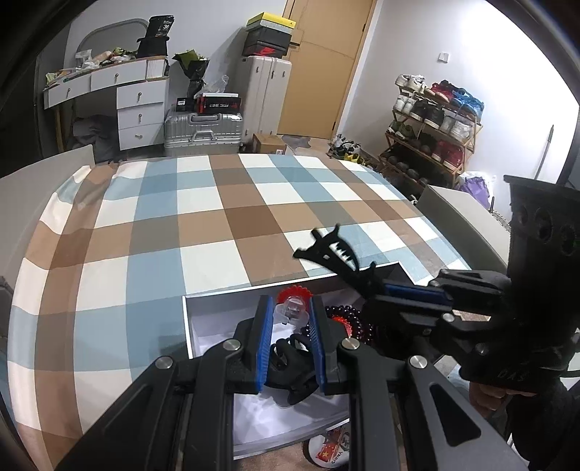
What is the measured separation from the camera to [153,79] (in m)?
0.89

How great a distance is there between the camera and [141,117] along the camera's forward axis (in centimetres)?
102.1

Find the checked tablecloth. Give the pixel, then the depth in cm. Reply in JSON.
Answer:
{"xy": [203, 225], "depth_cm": 26.3}

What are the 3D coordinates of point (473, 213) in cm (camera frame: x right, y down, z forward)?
(48.4, -8.9, 44.0)

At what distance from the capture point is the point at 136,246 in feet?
0.70

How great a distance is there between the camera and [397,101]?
4.026ft

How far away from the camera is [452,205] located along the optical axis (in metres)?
0.42

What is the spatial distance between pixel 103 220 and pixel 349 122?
2.50 meters

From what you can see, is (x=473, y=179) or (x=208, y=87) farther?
(x=208, y=87)

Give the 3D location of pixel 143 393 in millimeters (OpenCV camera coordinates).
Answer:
(-48, 48, 49)

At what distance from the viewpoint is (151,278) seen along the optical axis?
0.628 ft

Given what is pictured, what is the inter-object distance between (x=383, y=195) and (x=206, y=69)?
5.957 ft

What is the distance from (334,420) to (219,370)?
0.12 metres

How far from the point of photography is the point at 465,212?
422 millimetres

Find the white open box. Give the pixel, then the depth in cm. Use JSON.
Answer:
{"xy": [214, 328], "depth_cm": 15.4}

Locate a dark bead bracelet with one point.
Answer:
(346, 319)

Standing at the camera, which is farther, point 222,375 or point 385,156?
point 385,156

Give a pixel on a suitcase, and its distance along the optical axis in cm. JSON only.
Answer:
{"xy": [203, 132], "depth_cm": 110.1}

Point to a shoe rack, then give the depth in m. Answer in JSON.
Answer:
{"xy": [431, 133], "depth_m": 1.211}

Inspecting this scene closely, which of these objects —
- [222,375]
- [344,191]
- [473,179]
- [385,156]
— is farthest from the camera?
[385,156]

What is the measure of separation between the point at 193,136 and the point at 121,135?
0.58 m

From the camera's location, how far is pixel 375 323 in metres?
0.12
